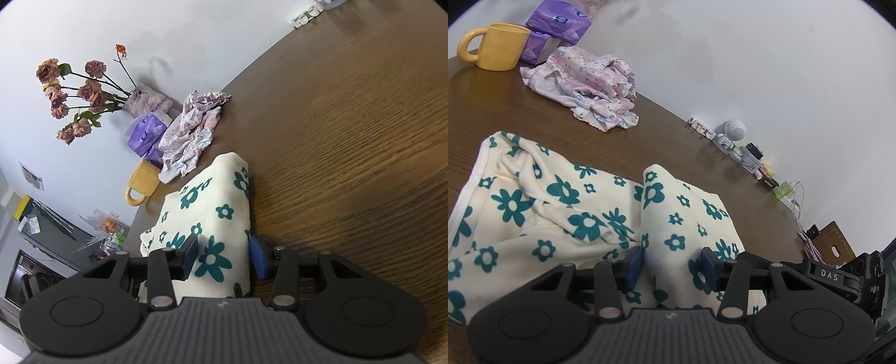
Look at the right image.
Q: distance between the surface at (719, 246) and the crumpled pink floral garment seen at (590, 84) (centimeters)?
31.6 centimeters
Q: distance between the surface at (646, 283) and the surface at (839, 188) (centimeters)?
170.2 centimeters
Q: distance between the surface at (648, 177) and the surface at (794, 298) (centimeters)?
16.1 centimeters
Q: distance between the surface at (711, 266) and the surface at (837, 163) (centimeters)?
142.0 centimeters
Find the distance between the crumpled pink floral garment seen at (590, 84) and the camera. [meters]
0.289 meters
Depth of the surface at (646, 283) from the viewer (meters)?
0.141 meters
